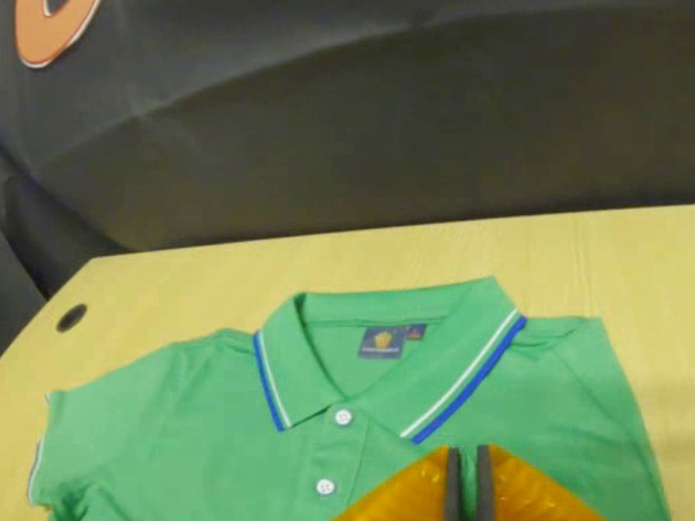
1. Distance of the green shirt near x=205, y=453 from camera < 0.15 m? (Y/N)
N
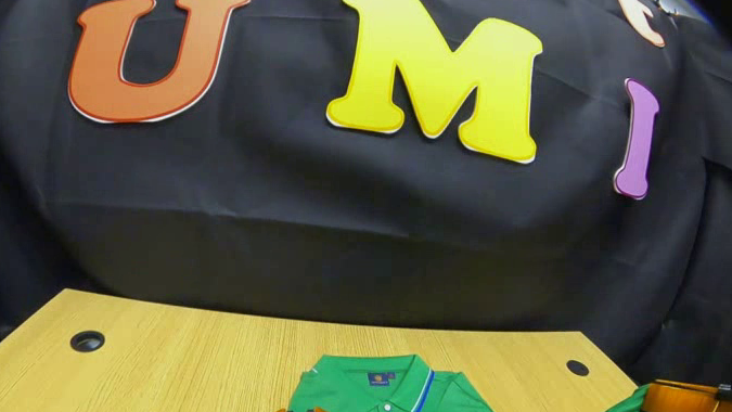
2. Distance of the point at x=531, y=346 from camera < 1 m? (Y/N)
Y
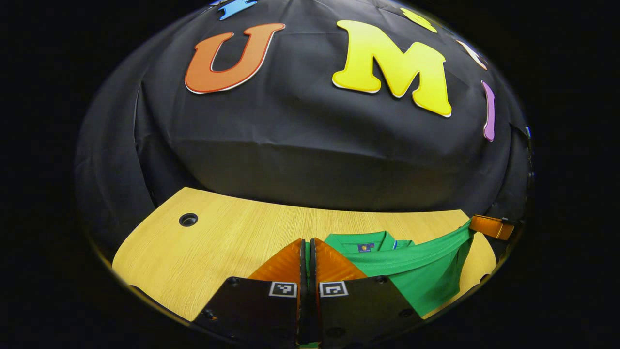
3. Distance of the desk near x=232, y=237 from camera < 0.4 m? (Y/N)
Y
